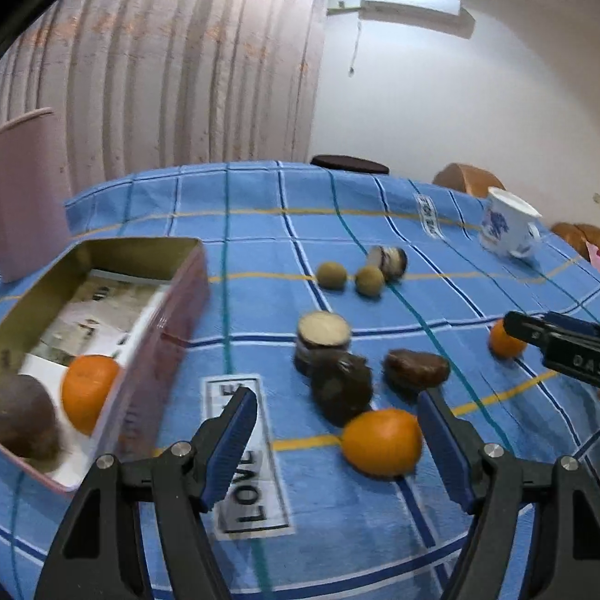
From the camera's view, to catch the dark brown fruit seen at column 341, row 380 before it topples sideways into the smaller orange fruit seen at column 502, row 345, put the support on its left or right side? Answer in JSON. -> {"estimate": "right"}
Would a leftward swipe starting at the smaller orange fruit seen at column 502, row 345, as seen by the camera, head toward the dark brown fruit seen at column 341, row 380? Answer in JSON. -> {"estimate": "yes"}
